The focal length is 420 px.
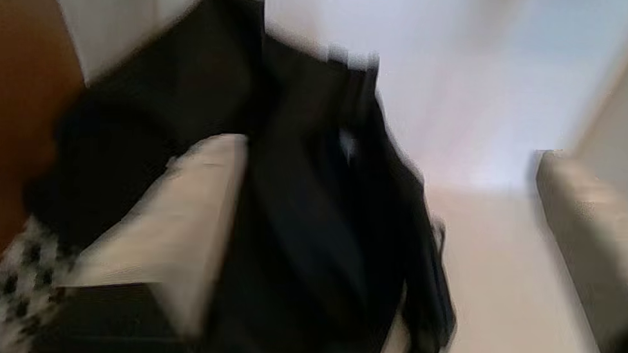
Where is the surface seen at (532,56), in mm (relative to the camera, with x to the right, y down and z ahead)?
(293, -161, 538)

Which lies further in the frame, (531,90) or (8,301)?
(531,90)

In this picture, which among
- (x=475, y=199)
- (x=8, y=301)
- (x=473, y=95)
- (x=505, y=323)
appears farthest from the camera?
(x=475, y=199)

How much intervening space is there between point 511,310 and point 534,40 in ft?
1.142

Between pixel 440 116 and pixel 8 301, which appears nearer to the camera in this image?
pixel 8 301

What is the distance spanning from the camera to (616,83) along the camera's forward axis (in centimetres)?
58.5

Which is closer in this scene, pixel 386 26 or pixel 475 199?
pixel 386 26

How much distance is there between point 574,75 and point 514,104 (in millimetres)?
92

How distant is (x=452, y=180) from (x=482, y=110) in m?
0.133

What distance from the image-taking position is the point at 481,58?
533 millimetres

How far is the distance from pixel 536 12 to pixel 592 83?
0.547 feet

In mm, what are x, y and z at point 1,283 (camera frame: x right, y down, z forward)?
(-162, 56, 231)

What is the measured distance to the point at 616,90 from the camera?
0.581m

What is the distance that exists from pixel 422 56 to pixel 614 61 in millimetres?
287

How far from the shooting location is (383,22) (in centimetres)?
49.1

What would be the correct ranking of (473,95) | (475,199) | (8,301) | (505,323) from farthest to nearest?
(475,199), (473,95), (505,323), (8,301)

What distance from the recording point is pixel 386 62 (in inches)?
20.81

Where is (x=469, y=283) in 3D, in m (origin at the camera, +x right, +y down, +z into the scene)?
(0.205, 0.142, 0.540)

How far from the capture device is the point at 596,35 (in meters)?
0.524

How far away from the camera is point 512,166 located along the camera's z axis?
2.142 ft

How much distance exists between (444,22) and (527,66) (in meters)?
0.146

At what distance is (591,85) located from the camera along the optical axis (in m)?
0.577

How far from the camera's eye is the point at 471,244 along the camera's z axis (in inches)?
23.46
